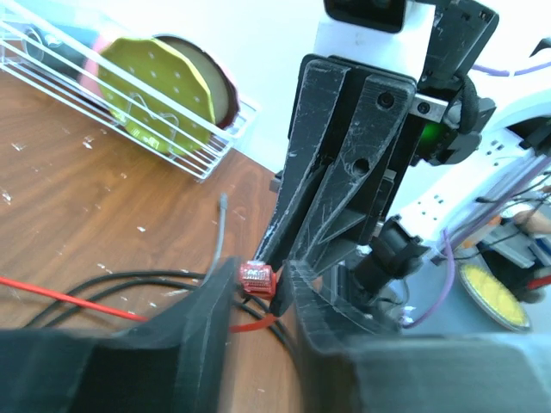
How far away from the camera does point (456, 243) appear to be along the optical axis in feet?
2.718

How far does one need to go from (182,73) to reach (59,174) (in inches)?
8.50

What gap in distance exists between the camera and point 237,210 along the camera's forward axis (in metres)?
0.595

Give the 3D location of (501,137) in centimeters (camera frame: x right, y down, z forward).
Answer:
(29.9, -9.7, 45.0)

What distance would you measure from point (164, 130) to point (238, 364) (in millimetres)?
376

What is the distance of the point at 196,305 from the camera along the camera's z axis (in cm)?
9.0

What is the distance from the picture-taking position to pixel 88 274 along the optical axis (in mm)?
361

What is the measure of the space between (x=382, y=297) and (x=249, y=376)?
0.329 metres

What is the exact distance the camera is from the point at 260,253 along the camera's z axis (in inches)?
6.37

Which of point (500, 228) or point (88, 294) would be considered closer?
point (88, 294)

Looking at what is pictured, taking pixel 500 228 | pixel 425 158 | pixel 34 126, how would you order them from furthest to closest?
1. pixel 500 228
2. pixel 34 126
3. pixel 425 158

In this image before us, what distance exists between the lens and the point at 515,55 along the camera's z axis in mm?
623

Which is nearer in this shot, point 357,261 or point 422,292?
point 357,261

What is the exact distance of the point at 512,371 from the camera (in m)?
0.031

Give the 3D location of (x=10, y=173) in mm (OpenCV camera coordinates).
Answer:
(-328, -43, 402)

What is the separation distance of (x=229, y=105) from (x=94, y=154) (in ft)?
0.813

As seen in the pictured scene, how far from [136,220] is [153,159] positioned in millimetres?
161

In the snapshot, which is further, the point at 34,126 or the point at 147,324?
the point at 34,126

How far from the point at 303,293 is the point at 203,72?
54.0 cm

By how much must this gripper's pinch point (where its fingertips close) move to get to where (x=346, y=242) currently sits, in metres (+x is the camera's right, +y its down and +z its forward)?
(0.048, -0.004, 0.056)

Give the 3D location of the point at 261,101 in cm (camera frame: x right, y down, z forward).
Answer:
(-4.7, -25.3, 79.0)

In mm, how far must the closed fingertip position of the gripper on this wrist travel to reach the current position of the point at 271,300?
20

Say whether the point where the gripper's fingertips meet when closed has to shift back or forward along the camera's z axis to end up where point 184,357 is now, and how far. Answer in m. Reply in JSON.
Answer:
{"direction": "back", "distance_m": 0.086}

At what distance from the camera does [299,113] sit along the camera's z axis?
0.567 feet

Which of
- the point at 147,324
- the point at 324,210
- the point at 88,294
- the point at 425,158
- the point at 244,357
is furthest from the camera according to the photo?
the point at 244,357

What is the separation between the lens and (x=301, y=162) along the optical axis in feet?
0.559

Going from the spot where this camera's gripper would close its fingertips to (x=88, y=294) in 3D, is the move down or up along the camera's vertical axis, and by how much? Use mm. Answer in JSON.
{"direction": "down", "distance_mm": 64}
